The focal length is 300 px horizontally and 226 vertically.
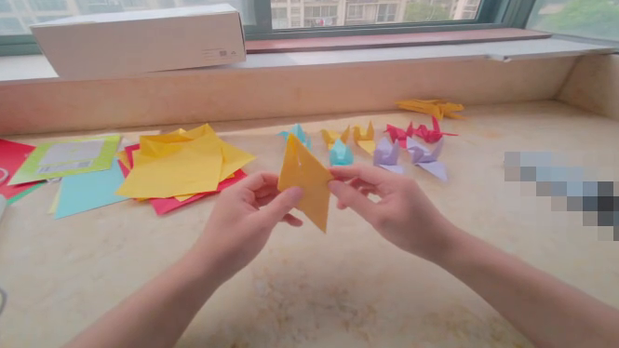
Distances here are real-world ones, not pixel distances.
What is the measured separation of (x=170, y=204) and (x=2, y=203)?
9.45 inches

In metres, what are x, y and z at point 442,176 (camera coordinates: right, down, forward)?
(0.202, -0.001, 0.501)

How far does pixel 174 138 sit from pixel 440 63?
0.598 meters

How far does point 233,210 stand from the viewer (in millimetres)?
291

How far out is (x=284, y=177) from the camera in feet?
1.043

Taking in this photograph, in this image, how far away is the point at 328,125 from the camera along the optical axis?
65.4cm

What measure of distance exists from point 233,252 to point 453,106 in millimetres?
608

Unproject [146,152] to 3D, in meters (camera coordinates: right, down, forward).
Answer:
(-0.283, -0.044, 0.499)

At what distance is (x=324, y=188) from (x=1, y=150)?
0.671 meters

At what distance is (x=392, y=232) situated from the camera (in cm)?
30.1

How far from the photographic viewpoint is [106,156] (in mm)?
516

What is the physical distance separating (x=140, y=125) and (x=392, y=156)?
533 millimetres

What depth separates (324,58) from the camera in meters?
0.583

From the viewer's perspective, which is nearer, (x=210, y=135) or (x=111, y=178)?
(x=111, y=178)

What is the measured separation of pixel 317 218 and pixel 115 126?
1.784 feet

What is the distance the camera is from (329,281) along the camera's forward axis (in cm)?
36.2

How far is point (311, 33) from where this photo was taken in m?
0.727

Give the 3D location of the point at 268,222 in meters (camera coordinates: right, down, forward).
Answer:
(-0.039, 0.055, 0.294)

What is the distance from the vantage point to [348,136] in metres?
0.554
